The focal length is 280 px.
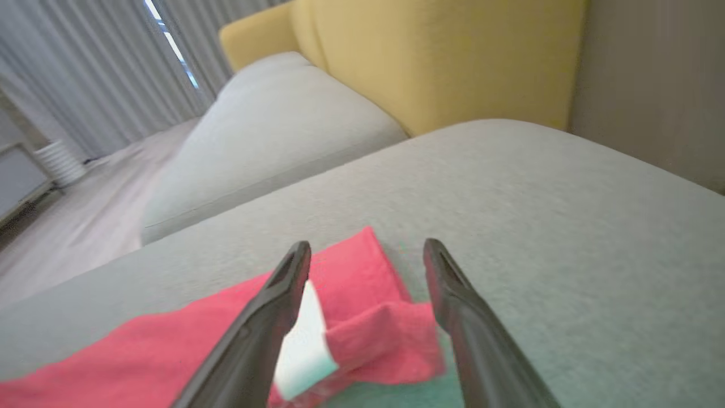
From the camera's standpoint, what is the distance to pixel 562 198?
0.217m

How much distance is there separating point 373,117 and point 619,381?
0.538 m

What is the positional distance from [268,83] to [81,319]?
111.8 centimetres

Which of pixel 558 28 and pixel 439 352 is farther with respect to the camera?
pixel 558 28

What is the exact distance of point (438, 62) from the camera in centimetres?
43.9

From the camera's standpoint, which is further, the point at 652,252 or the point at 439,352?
the point at 652,252

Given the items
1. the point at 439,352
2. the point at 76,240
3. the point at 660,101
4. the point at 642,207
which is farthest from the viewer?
the point at 76,240

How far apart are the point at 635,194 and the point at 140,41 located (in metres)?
3.831

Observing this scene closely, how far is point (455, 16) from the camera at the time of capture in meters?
0.396

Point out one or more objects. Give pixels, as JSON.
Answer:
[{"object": "white label", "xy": [303, 340]}]

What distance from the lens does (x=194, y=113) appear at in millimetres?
3072

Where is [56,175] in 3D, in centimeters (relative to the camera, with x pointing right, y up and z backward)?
(-261.0, 43.7, -225.5)

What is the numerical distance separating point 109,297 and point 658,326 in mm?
419

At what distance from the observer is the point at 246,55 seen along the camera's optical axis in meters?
2.244

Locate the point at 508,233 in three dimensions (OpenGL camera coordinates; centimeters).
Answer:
(10.5, -0.5, -20.1)

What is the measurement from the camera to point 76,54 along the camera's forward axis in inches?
99.15

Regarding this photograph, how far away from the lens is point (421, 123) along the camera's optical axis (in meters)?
0.531

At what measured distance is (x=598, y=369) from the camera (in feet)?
0.415
